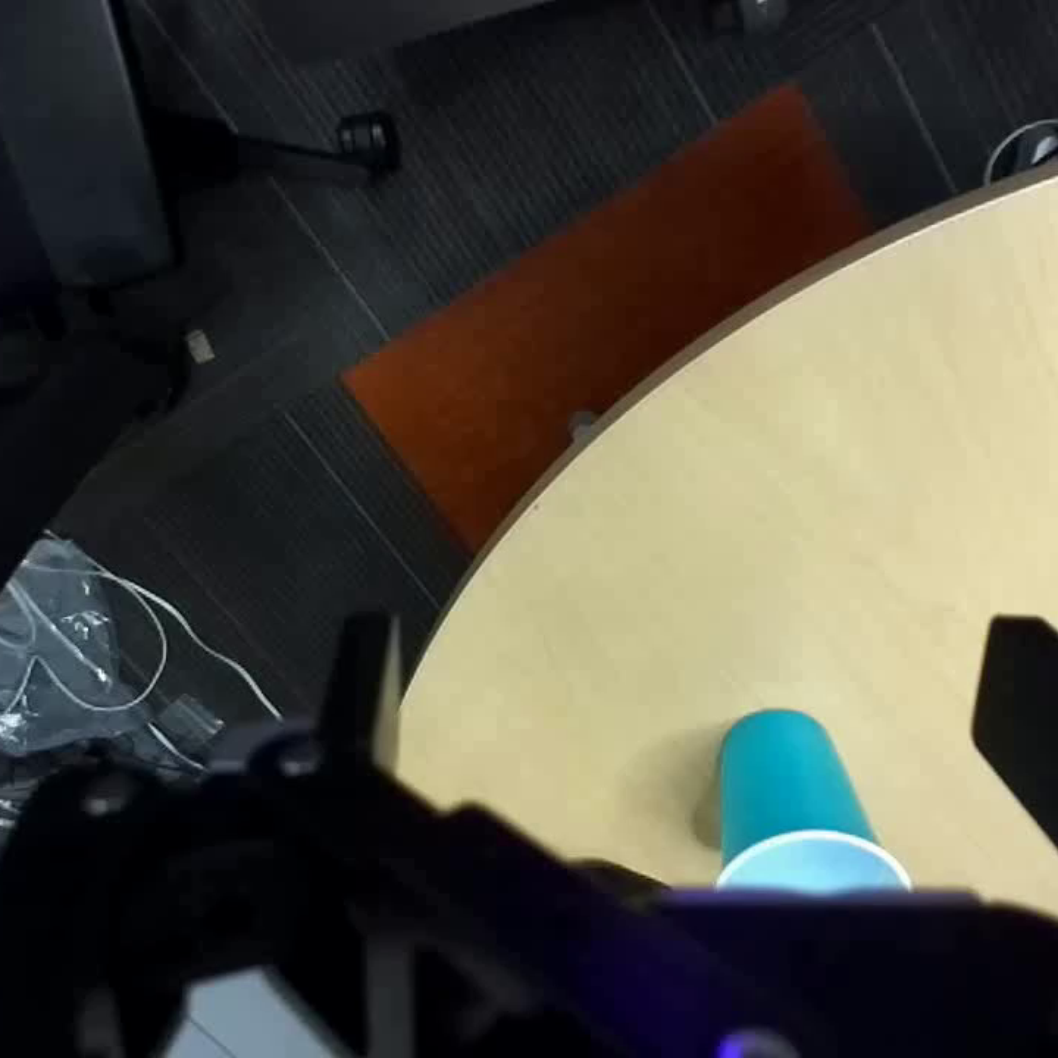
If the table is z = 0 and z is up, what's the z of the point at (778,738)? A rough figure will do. roughly 3 centimeters
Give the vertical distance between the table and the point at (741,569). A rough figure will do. roughly 0 centimeters
